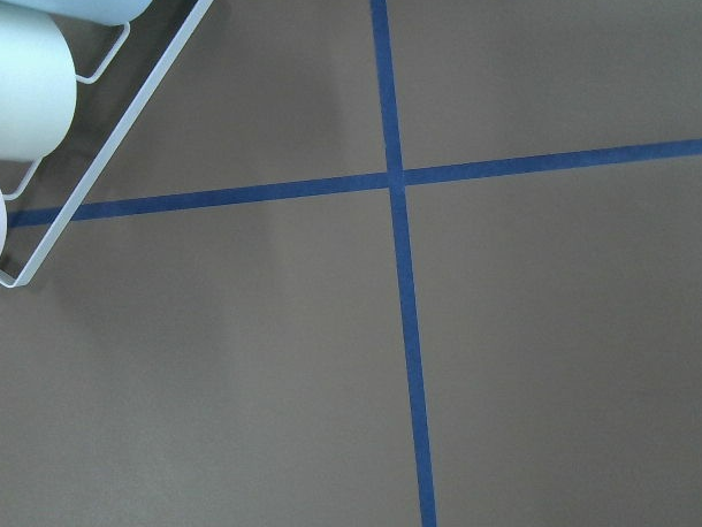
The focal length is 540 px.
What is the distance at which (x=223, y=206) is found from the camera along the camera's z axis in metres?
0.34

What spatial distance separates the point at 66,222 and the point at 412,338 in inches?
9.07

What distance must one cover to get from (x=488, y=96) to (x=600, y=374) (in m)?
0.19

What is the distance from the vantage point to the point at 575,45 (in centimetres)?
32.9

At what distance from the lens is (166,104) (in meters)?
0.33

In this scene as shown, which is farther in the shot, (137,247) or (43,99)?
(137,247)

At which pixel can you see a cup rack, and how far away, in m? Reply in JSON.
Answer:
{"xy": [120, 132], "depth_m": 0.329}

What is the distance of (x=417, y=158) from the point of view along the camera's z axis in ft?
1.10

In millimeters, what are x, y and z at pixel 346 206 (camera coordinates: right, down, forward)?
(-3, -36, 337)

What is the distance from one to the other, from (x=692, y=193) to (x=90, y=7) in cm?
34.9

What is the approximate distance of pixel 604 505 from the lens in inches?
13.71

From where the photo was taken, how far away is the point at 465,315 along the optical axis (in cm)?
34.1

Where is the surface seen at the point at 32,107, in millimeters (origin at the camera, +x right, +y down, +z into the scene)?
(-138, -68, 231)

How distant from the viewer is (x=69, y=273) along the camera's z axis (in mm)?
341

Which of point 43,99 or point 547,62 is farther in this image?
point 547,62

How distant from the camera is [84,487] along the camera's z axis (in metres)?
0.35

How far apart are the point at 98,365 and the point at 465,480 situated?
0.818ft

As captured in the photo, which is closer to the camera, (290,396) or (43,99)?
(43,99)
